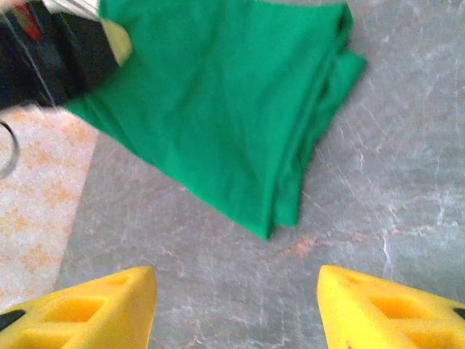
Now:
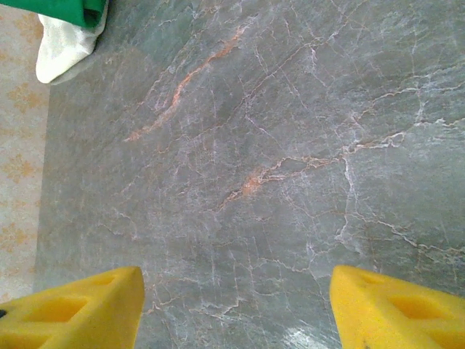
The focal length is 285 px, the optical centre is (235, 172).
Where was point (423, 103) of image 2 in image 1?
[443, 209]
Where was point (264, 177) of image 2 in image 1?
[315, 241]
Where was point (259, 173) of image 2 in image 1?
[311, 237]
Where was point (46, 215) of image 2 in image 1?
[77, 241]
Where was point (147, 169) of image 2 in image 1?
[202, 218]
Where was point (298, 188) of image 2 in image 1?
[344, 254]
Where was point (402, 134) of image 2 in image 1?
[427, 228]
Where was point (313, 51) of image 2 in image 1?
[362, 155]
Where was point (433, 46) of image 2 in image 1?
[450, 173]
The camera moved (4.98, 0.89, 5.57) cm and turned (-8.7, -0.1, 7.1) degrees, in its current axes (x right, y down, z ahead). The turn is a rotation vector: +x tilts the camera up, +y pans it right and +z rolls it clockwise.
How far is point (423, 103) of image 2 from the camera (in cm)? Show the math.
Same point in image 1: (443, 209)
Lens distortion: small
With the camera's turn undone = (443, 209) rotated by (8.7, 0.1, -7.1) degrees = (444, 140)
Parallax in y = 140 - 103 = 37 px
Pixels from centre = 140 - 172 = -32 px
Depth = (focal length * move down - pixels from centre * move ahead) / parallax = (285 * 0.89 - (-32) * 5.57) / 37 = (253.65 - (-178.24)) / 37 = 431.89 / 37 = 11.7 cm
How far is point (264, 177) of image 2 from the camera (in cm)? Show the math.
Same point in image 1: (315, 241)
Lens distortion: small
With the camera's turn undone = (315, 241) rotated by (8.7, 0.1, -7.1) degrees = (319, 186)
Parallax in x = 319 - 264 = 55 px
Pixels from centre = 319 - 235 = 84 px
Depth = (focal length * move right - pixels from centre * move ahead) / parallax = (285 * 4.98 - 84 * 5.57) / 55 = (1419.3 - 467.88) / 55 = 951.42 / 55 = 17.3 cm
